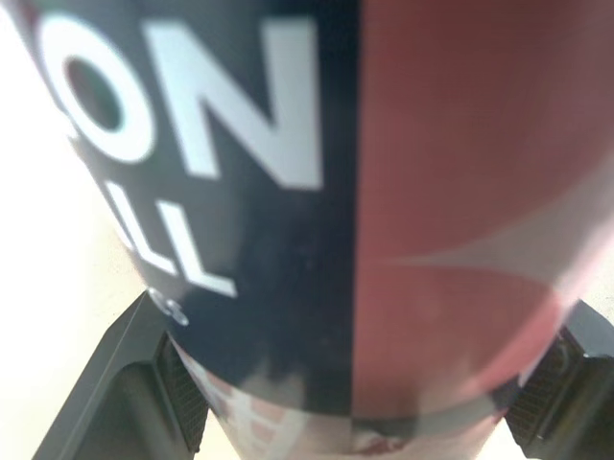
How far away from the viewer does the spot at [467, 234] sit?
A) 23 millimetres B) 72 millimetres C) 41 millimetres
C)
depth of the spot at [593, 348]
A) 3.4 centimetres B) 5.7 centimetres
B)
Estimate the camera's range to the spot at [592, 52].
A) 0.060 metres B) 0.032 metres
B)
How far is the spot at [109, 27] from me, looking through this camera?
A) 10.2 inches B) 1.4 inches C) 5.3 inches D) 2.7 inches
B)
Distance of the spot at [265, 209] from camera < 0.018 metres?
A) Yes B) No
B)
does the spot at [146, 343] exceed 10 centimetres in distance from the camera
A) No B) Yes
A)
